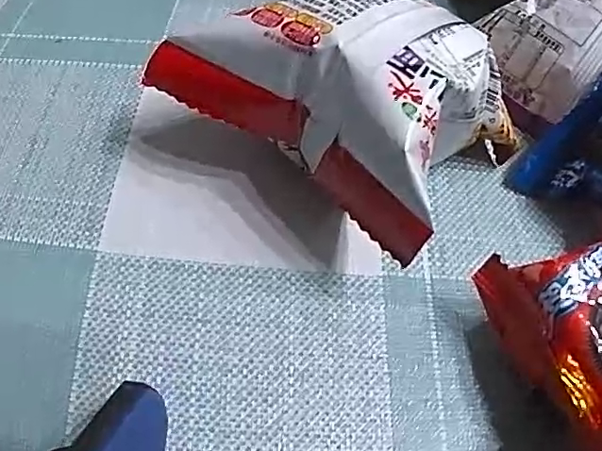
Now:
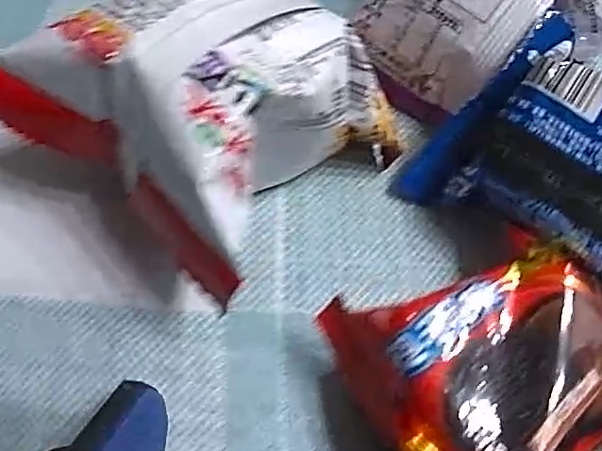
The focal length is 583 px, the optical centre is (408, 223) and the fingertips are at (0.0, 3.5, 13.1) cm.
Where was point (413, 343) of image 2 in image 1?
[561, 290]
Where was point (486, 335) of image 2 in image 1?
out of view
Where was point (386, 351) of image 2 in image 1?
[539, 297]
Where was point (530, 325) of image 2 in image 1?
out of view
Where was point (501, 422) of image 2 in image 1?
out of view
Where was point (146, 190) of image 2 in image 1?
[335, 162]
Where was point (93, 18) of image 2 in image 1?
[286, 10]
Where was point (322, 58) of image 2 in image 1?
[476, 63]
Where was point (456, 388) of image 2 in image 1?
[595, 326]
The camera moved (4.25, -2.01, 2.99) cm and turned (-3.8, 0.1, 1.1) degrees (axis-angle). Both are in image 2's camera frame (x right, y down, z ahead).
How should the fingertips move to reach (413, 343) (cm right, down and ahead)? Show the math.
Match in image 1: (561, 290)
Lens distortion: small
Corrected for the turn = (561, 290) rotated by (3.8, -0.1, -1.1) degrees = (560, 248)
Disparity in x = 560 - 413 = 147 px
Pixels from centre = 560 - 408 = 152 px
Depth = (focal length * move right - pixels from centre * move ahead) / disparity = (583 * 4.25 - 152 * 2.99) / 147 = (2477.75 - 454.48) / 147 = 2023.27 / 147 = 13.8 cm
Right of the camera = (x - centre x) * depth / focal length = (413 - 408) * 13.8 / 583 = 0.1 cm
Down from the camera = (y - centre y) * depth / focal length = (343 - 223) * 13.8 / 583 = 2.8 cm
Offset = (right, down, depth) - fingertips = (0.1, 2.8, 13.8) - (0.0, 3.5, 13.1) = (0.1, -0.7, 0.7) cm
Between the fingers? maybe
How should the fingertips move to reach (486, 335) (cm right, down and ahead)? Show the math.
Match in image 1: out of view, so can't triangulate
Estimated depth ~ 13.6 cm
Right of the camera = (x - centre x) * depth / focal length = (486 - 408) * 13.6 / 583 = 1.8 cm
Down from the camera = (y - centre y) * depth / focal length = (335 - 223) * 13.6 / 583 = 2.6 cm
Offset = (right, down, depth) - fingertips = (1.8, 2.6, 13.6) - (0.0, 3.5, 13.1) = (1.8, -0.9, 0.5) cm
Between the fingers? maybe
